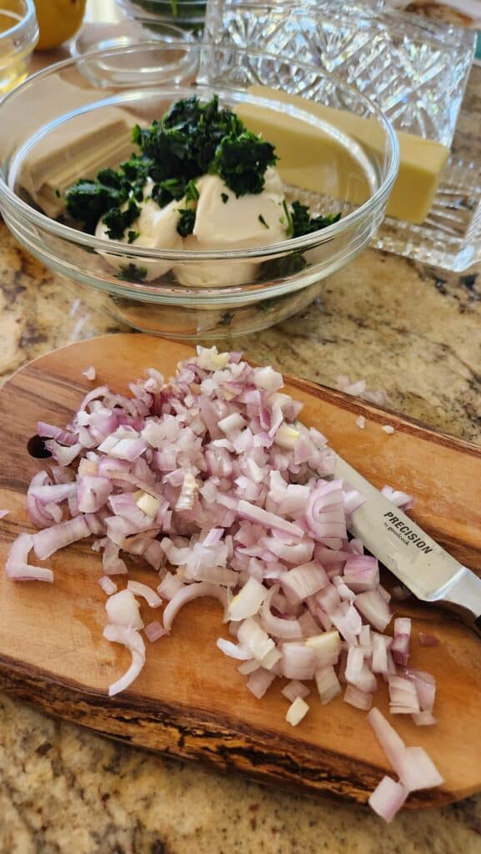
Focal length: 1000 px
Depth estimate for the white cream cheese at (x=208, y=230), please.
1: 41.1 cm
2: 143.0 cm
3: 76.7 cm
1: 41.1 cm
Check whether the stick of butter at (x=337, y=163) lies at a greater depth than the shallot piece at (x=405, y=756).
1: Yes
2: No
1: Yes
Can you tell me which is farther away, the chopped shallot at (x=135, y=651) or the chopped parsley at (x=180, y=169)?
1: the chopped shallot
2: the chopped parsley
2: the chopped parsley
